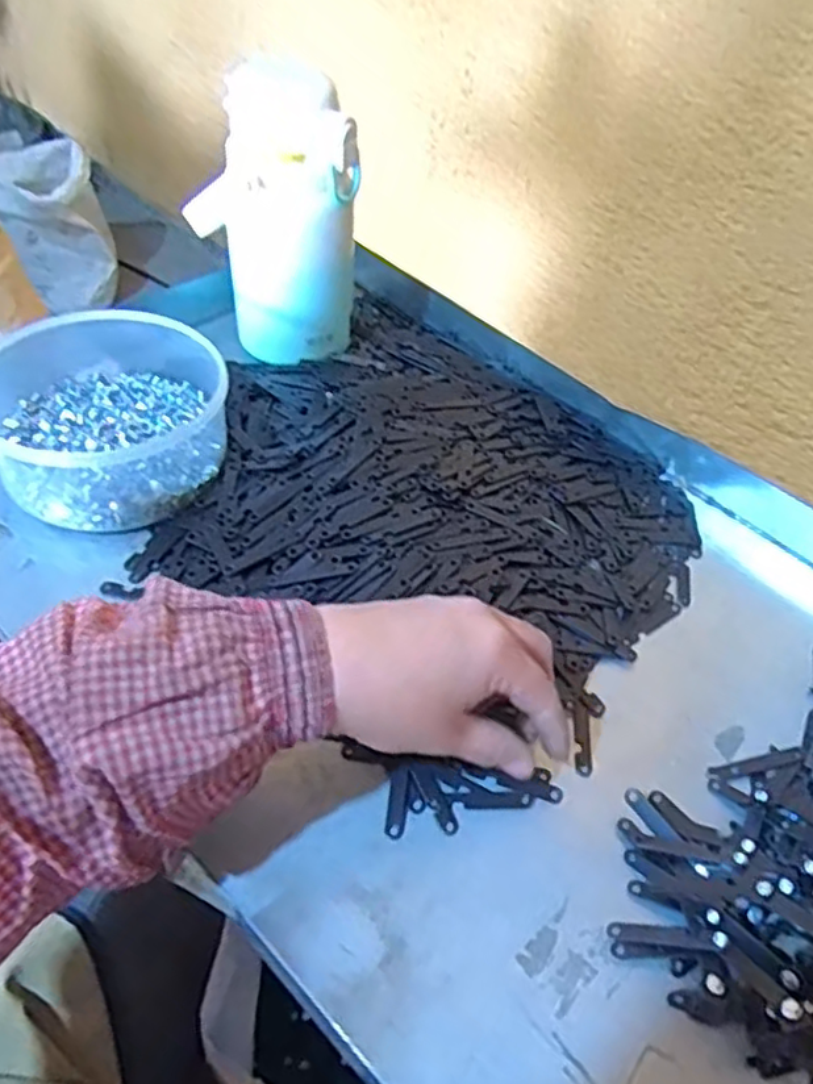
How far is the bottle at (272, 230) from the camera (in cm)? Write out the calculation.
Opposite edges: (278, 58), (260, 361)
Physical size: about 21.5 cm
Apparent size = sqrt((278 - 260)^2 + (361 - 58)^2) = 304 px
Focal length: about 800 px
Depth = focal length * physical size / apparent size = 800 * 21.5 / 304 = 56.6 cm
